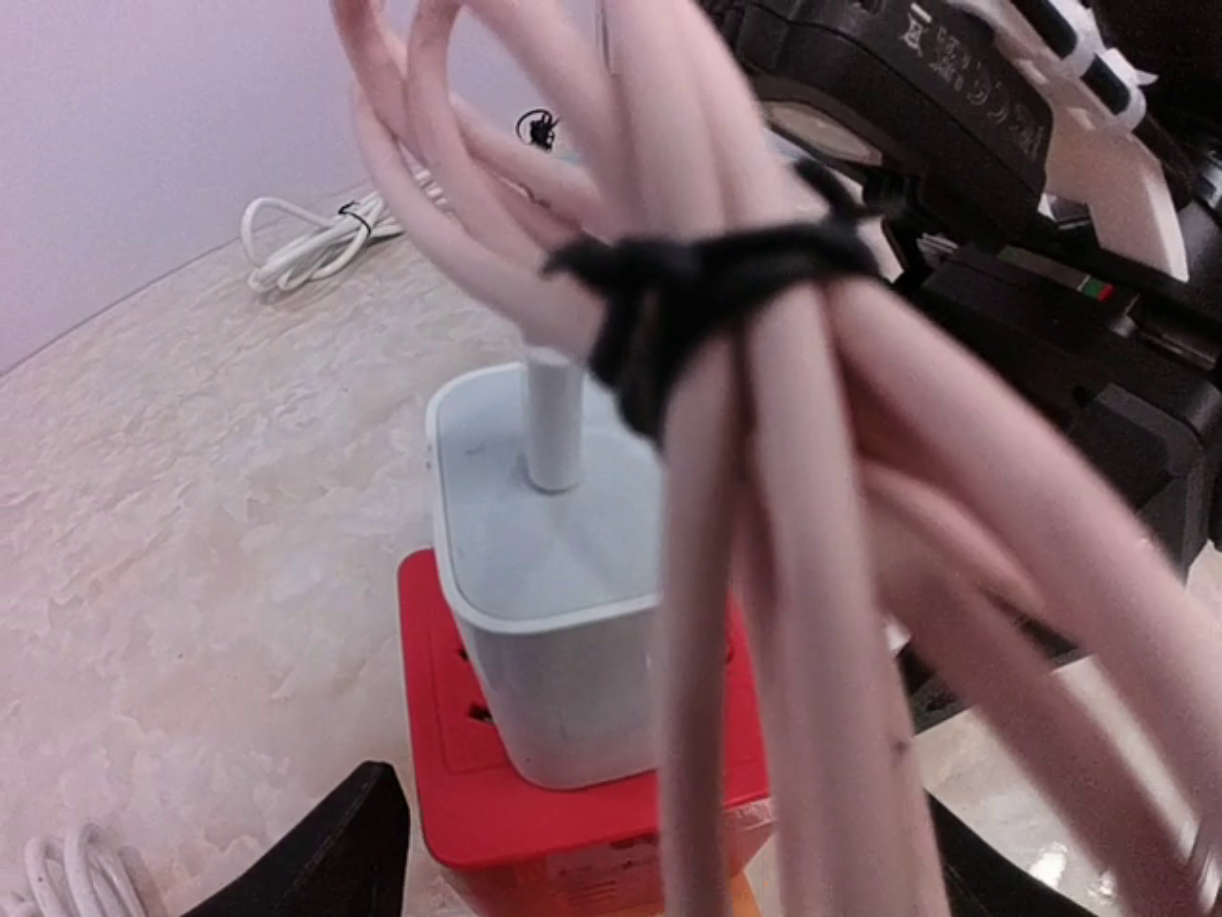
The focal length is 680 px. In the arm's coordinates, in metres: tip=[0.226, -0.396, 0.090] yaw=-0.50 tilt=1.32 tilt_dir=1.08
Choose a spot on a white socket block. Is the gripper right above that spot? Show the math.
White socket block: at (524, 629)
Where the gripper would land: (621, 793)
Error right in the picture ≈ -0.009 m
Error up in the picture ≈ 0.006 m
Picture right, in the arm's axes = (cos(yaw), sin(yaw)) = (cos(-0.50), sin(-0.50)) = (0.878, -0.479)
Picture up, in the arm's axes = (-sin(yaw), cos(yaw)) = (0.479, 0.878)
Move = error right * picture right + error up * picture up = -0.009 * (0.878, -0.479) + 0.006 * (0.479, 0.878) = (-0.005, 0.010) m
Goal = tip + move = (0.226, -0.396) + (-0.005, 0.010) = (0.221, -0.386) m
Distance to move = sqrt((-0.005)^2 + 0.010^2) = 0.011 m
Lined up (within 0.02 m)? 0.011 < 0.02, so yes
